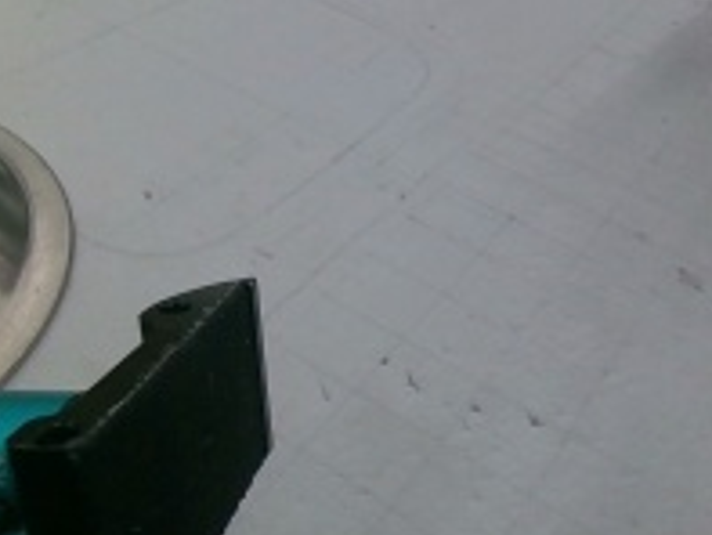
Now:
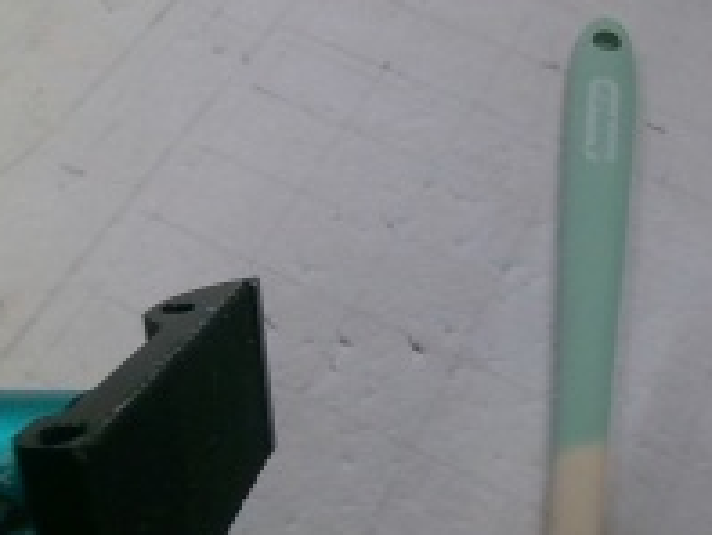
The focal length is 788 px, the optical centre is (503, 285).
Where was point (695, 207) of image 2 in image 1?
out of view
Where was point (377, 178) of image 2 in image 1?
[504, 294]
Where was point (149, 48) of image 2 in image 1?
[329, 178]
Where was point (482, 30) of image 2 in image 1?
[585, 203]
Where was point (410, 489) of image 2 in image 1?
[528, 529]
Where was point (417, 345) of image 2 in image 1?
[535, 419]
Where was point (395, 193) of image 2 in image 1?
[518, 306]
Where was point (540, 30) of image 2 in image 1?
[630, 210]
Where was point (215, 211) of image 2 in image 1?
[375, 298]
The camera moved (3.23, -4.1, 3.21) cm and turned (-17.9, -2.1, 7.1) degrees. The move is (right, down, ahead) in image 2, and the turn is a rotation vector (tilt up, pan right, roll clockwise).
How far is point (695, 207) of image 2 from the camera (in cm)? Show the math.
In image 1: out of view, so can't triangulate
Depth by eye ≈ 17.8 cm
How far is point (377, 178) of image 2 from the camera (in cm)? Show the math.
In image 1: (504, 294)
Lens distortion: small
Without the rotation = (504, 294) rotated by (17.9, 2.1, -7.1) degrees = (519, 39)
Shift in x = 519 - 377 = 142 px
Pixels from centre = 519 - 503 = 16 px
Depth = (focal length * move right - pixels from centre * move ahead) / shift = (788 * 3.23 - 16 * 3.21) / 142 = (2545.24 - 51.36) / 142 = 2493.88 / 142 = 17.6 cm
